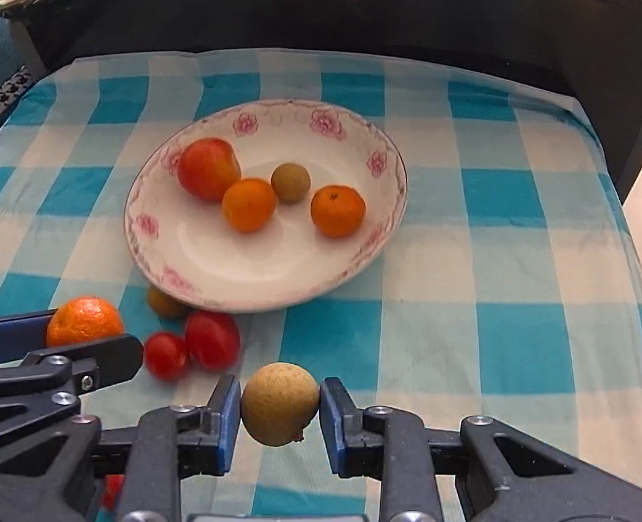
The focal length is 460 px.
1. The point at (236, 63) is how far from the camera?
Approx. 38.4cm
2. closer to camera: the point at (34, 121) or the point at (113, 368)?
The point at (113, 368)
3. From where this photo was taken, how far away is the point at (426, 304)?
Approx. 26.2cm
4. If I'm looking through this camera, how far away is the point at (467, 367)?
Approx. 23.6cm
5. What's the range from the camera to the point at (273, 505)?
Approx. 20.3cm
6. distance the point at (236, 63) and the point at (113, 368)
Approx. 32.0cm
7. From the point at (338, 177), how far is the point at (467, 367)?
Approx. 15.5cm
8. Need depth of the point at (338, 177) from the camera.
Approx. 31.6cm
